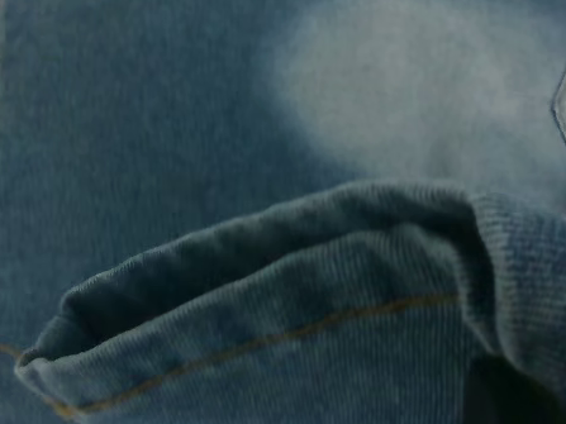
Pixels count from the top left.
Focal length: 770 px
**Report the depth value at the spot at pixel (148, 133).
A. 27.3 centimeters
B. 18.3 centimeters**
A. 27.3 centimeters

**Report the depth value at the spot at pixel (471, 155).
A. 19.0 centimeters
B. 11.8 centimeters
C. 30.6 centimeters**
C. 30.6 centimeters

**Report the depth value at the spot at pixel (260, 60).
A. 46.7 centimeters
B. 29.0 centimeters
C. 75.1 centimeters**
B. 29.0 centimeters

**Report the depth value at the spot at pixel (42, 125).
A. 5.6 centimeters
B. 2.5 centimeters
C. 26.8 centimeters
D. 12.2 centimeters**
C. 26.8 centimeters

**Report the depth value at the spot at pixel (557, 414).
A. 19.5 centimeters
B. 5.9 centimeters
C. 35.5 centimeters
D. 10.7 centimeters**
D. 10.7 centimeters

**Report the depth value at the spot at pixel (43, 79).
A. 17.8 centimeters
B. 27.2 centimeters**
B. 27.2 centimeters

